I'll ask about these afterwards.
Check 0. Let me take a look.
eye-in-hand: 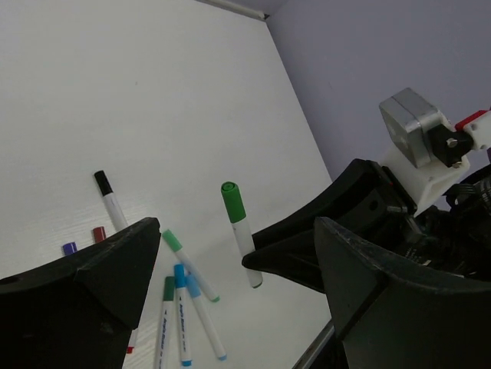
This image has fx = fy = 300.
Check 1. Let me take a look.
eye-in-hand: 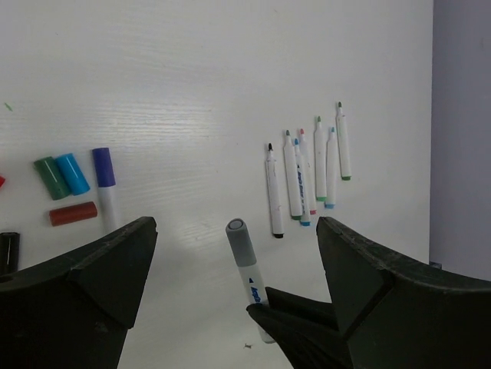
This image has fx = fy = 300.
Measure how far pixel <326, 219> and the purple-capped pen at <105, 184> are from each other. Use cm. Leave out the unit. 18
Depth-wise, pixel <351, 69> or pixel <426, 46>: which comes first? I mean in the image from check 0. pixel <426, 46>
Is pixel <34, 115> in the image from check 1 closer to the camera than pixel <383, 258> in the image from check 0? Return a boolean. false
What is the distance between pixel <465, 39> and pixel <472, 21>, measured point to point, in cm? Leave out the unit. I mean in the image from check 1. 3
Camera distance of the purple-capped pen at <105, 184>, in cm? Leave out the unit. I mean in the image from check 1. 23
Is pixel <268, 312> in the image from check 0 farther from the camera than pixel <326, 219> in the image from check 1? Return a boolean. true
